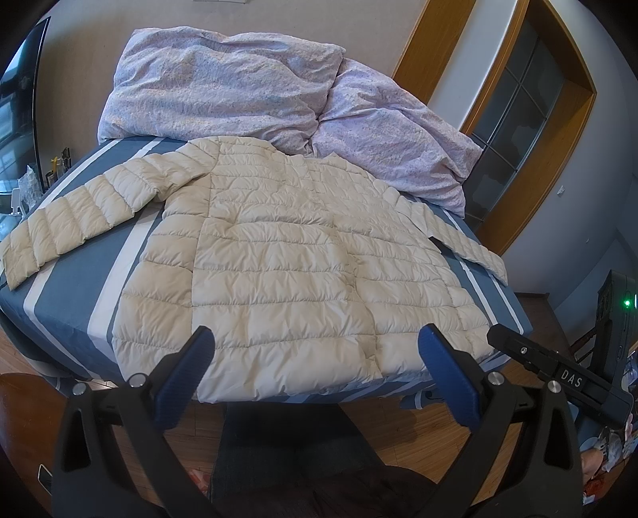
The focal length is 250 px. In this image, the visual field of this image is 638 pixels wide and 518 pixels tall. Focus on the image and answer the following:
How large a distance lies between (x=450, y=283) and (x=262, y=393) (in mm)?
367

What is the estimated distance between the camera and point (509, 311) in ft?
1.560

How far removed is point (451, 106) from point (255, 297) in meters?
0.945

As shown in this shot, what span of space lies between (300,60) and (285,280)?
1.903 feet

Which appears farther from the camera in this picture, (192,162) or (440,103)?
(440,103)

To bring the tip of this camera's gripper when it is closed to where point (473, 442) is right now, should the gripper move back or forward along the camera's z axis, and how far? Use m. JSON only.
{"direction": "back", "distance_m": 0.089}

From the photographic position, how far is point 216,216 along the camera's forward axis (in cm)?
32.0

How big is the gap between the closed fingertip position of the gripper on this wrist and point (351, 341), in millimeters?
135

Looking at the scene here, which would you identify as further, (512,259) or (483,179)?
(512,259)

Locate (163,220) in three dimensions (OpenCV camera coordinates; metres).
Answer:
(-0.213, -0.055, 0.286)

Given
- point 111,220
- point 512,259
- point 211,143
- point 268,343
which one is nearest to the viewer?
point 268,343

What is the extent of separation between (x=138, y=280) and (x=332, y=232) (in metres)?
0.281

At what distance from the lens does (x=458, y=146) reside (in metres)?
0.665

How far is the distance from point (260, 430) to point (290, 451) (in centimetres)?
6.7

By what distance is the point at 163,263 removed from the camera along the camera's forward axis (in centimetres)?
23.7

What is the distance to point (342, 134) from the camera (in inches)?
24.20

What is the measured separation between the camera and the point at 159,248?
0.795ft

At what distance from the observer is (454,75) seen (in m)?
0.588

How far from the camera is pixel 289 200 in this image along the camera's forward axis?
40.0 cm

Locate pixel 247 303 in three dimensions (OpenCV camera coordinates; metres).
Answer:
(-0.073, 0.045, 0.245)

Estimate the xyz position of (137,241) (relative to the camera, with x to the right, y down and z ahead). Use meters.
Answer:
(-0.246, -0.026, 0.268)

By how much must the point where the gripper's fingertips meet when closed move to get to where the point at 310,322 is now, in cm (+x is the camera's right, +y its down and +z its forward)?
(-0.8, 3.1, 11.9)

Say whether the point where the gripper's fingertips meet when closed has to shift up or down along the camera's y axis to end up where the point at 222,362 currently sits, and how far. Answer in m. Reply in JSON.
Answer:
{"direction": "down", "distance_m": 0.059}

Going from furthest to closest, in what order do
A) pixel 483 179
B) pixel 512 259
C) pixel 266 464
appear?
pixel 512 259, pixel 483 179, pixel 266 464

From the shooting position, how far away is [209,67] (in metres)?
0.429

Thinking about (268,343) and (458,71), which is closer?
(268,343)

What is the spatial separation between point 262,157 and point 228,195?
0.175 meters
